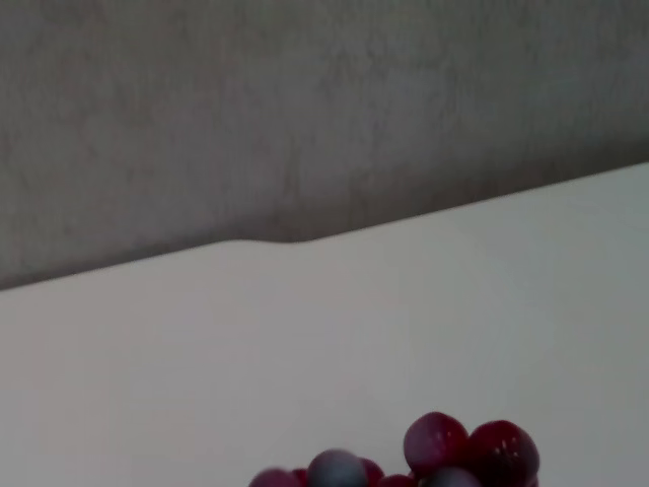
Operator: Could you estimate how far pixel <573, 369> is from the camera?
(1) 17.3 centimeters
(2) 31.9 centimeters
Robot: 2
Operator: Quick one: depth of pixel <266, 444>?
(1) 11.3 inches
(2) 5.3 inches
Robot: 1
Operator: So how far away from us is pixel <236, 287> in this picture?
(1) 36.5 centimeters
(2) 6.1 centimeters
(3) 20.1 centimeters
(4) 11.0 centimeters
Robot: 1
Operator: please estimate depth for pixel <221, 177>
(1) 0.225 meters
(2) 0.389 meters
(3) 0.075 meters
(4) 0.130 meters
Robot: 2
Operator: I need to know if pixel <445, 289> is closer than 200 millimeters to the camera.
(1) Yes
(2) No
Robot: 2
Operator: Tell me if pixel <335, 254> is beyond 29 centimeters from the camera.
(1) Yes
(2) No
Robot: 1
